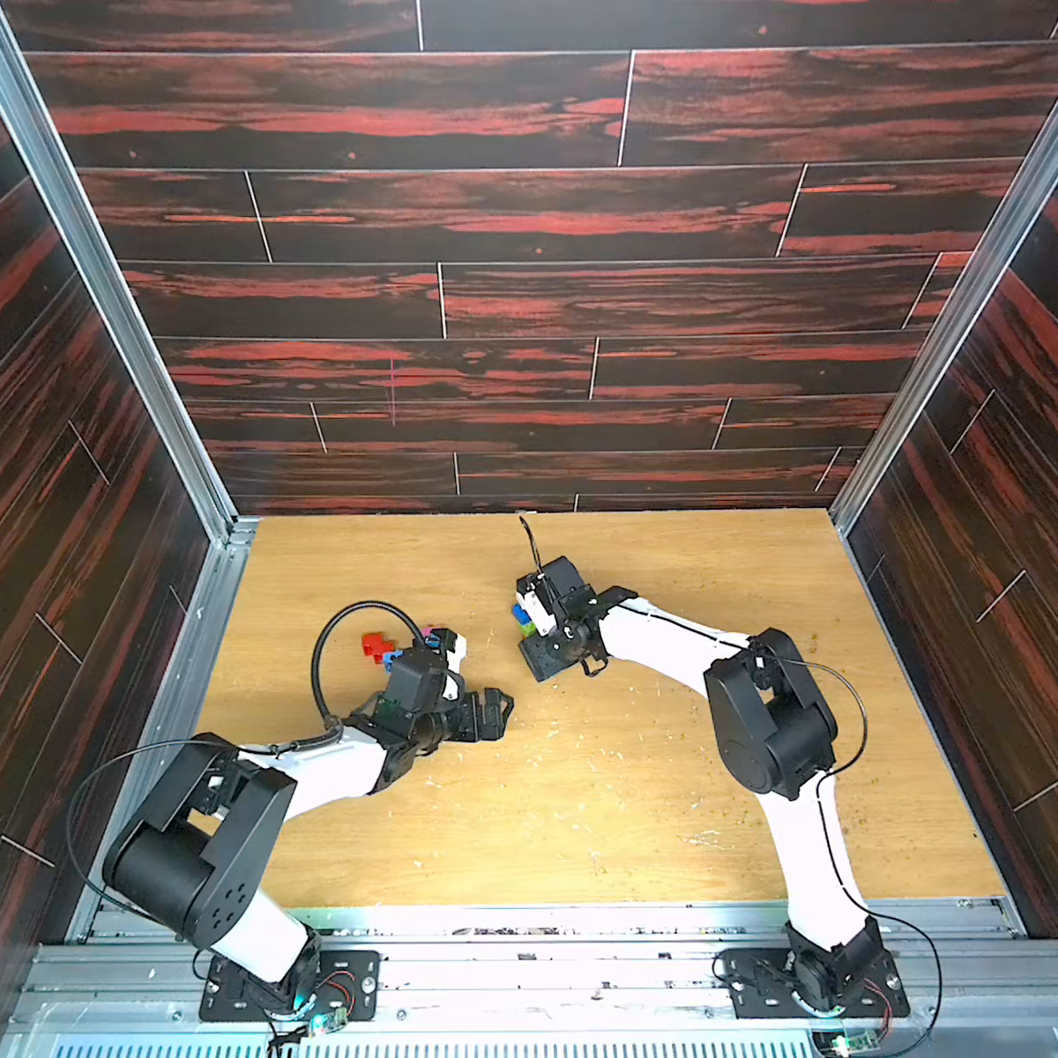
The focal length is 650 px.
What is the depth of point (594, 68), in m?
0.699
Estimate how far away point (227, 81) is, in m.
0.713
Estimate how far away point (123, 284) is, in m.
0.898
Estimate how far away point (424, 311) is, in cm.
91.6
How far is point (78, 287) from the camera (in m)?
0.859
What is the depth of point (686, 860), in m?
0.849
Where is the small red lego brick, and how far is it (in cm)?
(371, 642), 104.5 cm
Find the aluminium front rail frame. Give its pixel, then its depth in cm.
(458, 979), 76.5 cm
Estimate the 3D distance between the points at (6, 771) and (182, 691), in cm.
31.1
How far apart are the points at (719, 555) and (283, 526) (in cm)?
81.9
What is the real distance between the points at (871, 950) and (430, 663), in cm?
54.6
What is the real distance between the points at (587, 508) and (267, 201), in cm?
69.7
